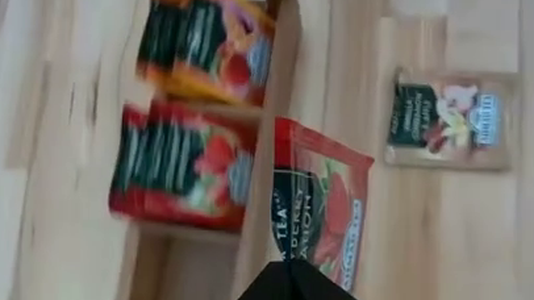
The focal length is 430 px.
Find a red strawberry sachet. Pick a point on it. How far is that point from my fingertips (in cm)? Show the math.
Where the fingertips would meet: pixel (291, 282), depth ≈ 11.0 cm
Red strawberry sachet: pixel (186, 157), depth ≈ 24.9 cm
Ahead = object depth − fingertip depth = 24.9 − 11.0 = 13.9 cm
Right of the fingertips ≈ -4.8 cm
Down from the fingertips ≈ -4.9 cm
Total distance = √(ahead² + right² + down²) = √(13.9² + (-4.8)² + (-4.9)²) = 15.5 cm
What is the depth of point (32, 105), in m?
0.344
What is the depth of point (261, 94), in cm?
27.2
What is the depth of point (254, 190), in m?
0.249
